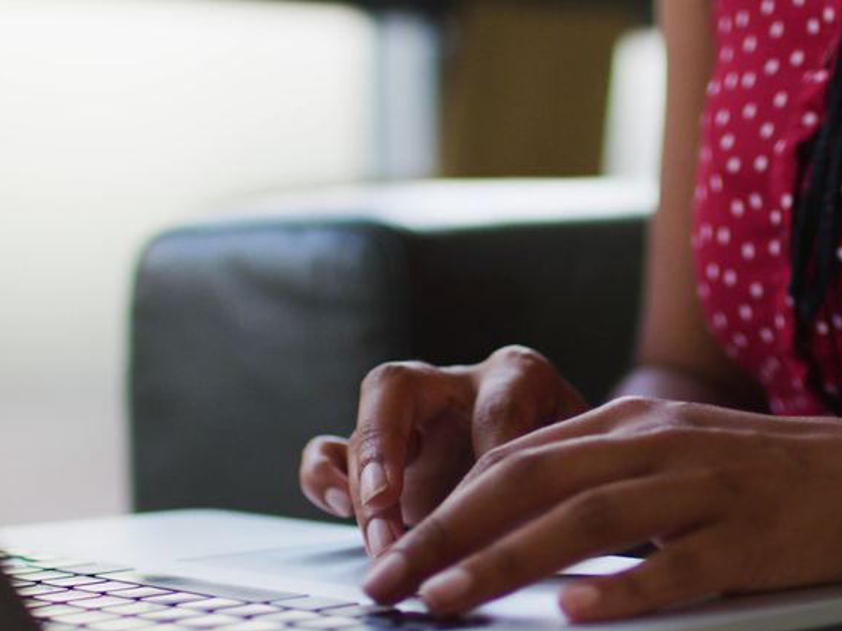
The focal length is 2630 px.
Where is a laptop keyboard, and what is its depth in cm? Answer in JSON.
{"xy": [194, 618], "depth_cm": 98.7}
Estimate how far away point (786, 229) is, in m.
1.457
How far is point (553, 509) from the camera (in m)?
1.007
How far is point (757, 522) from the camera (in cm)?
102.7
